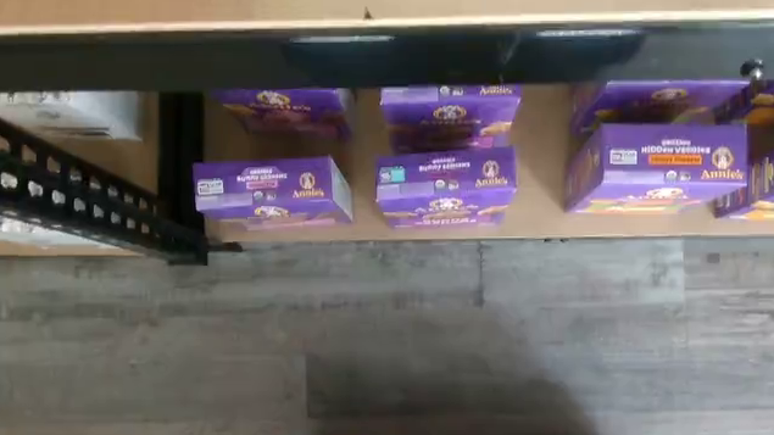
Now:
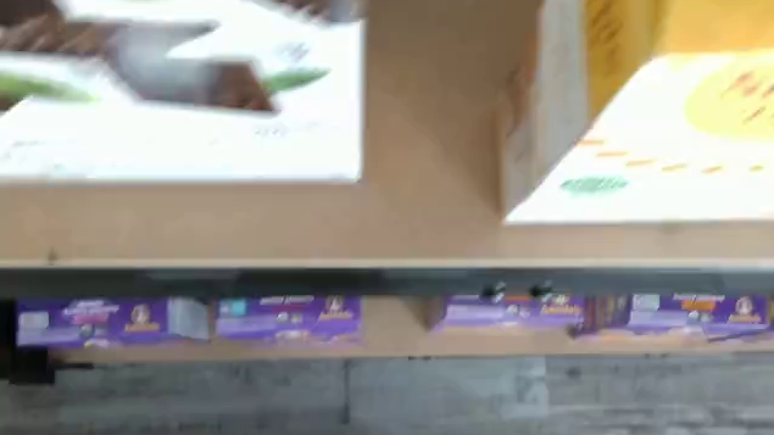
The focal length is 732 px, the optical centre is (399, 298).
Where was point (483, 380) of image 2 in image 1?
[618, 264]
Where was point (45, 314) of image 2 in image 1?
[220, 182]
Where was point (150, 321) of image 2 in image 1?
[315, 188]
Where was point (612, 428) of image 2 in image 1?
[751, 312]
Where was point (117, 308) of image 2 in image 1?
[285, 176]
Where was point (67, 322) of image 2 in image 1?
[241, 188]
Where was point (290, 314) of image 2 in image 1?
[447, 182]
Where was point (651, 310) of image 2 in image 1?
out of view
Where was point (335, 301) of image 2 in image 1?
[491, 168]
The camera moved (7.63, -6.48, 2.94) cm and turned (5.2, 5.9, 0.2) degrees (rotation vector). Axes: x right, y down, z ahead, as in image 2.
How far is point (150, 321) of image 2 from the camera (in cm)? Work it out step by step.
Match in image 1: (315, 188)
Lens distortion: small
Without the rotation = (315, 188) rotated by (-5.2, -5.9, -0.2) degrees = (238, 254)
Disparity in x = 238 - 150 = 88 px
Pixels from centre = 238 - 399 = -161 px
Depth = (focal length · move right - pixels from centre · move ahead) / disparity = (732 · 7.63 - (-161) · 2.94) / 88 = (5585.16 - (-473.34)) / 88 = 6058.5 / 88 = 68.8 cm
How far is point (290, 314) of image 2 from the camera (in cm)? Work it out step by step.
Match in image 1: (447, 182)
Lens distortion: small
Without the rotation = (447, 182) rotated by (-5.2, -5.9, -0.2) degrees = (371, 249)
Disparity in x = 371 - 290 = 81 px
Pixels from centre = 371 - 399 = -28 px
Depth = (focal length · move right - pixels from centre · move ahead) / disparity = (732 · 7.63 - (-28) · 2.94) / 81 = (5585.16 - (-82.32)) / 81 = 5667.48 / 81 = 70.0 cm
